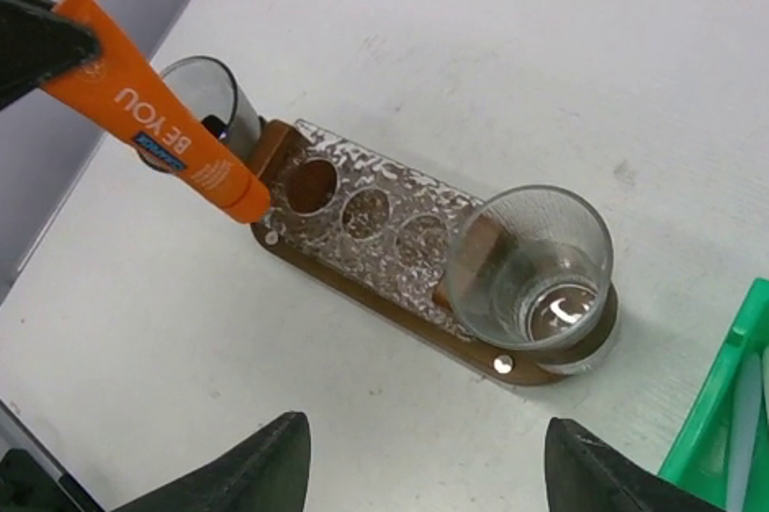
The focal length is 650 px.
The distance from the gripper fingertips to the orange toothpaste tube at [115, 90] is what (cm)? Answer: 25.0 cm
